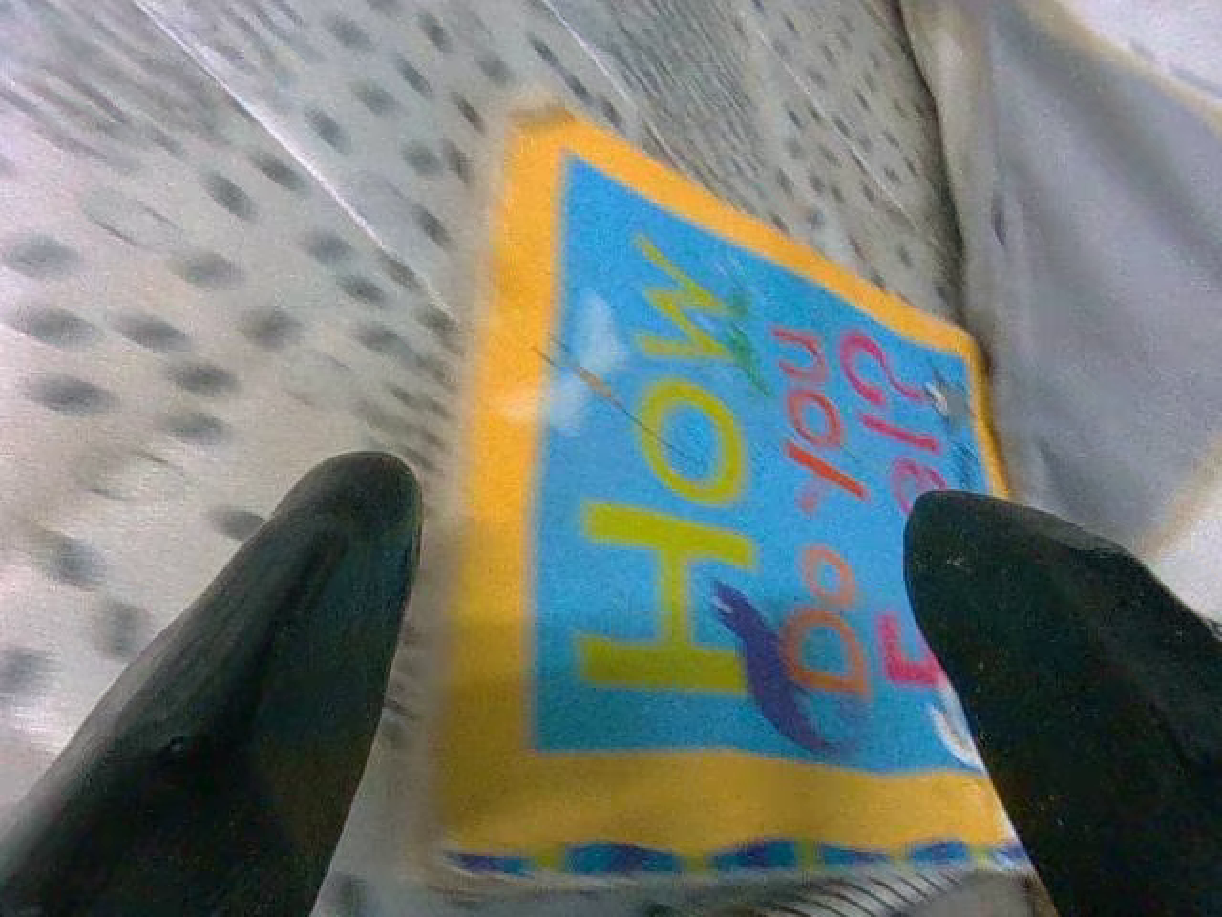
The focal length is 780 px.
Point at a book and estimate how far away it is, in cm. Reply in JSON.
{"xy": [745, 575], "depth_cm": 15.6}
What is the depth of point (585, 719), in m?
0.13
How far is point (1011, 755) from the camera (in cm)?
8.0
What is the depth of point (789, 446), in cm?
17.8
